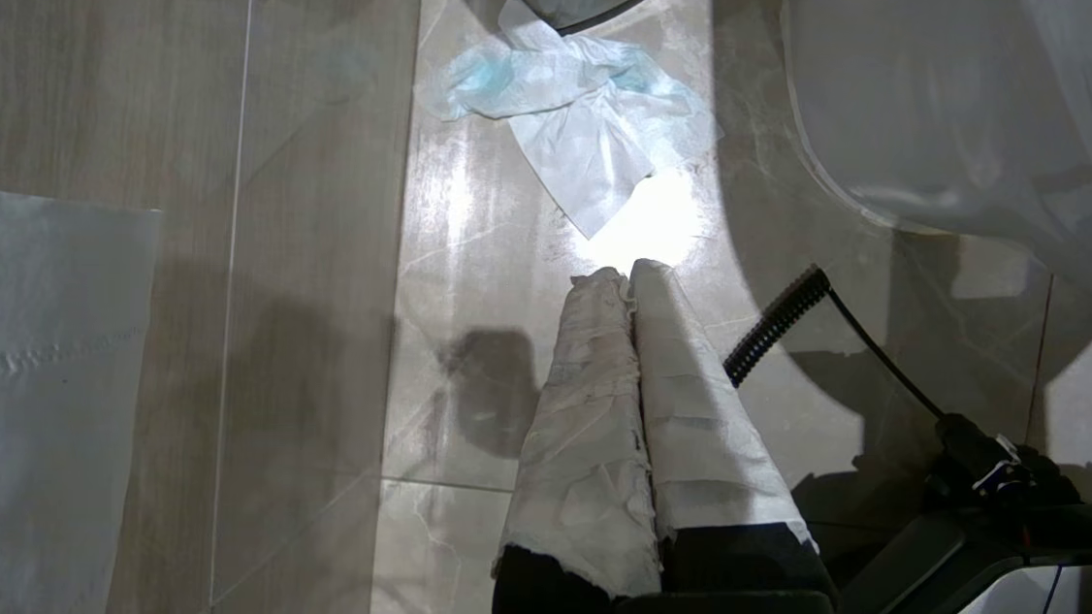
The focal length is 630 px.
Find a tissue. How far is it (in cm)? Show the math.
Pixel: (609, 120)
Edges: (529, 161), (624, 43)
Span in pixels = sqrt((624 - 529)**2 + (161 - 43)**2) = 151 px
Physical span ~ 13.9 cm
Depth = focal length * physical span / span in pixels = 630 * 13.9 / 151 = 58.0 cm
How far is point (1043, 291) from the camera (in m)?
0.601
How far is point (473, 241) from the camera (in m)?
0.593
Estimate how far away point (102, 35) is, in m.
0.229
